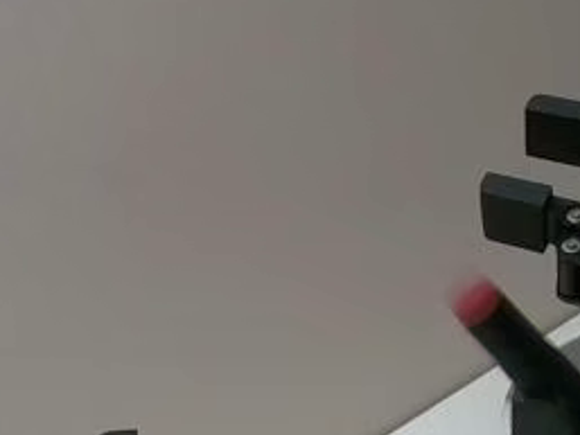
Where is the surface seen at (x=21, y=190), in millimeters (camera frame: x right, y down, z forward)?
(-107, -11, 354)

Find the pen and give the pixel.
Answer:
(549, 357)

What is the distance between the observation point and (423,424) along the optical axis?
459 mm

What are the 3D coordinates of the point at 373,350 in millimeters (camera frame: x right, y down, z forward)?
(42, 66, 451)

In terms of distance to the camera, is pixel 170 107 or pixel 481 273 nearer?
pixel 170 107

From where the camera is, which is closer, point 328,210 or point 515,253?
point 328,210

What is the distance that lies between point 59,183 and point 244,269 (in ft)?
0.310

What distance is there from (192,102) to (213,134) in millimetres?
17

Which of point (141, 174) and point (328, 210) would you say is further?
point (328, 210)

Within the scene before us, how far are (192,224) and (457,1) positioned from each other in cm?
17.2

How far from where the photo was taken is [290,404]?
1.424 feet

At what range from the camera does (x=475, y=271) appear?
18.60 inches

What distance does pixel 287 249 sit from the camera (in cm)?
41.7

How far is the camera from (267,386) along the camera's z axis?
0.426 m

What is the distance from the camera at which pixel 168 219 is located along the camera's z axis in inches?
15.20

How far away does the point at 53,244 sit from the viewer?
0.365 m

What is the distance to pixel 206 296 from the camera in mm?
402

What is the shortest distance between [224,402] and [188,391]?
2.0 centimetres
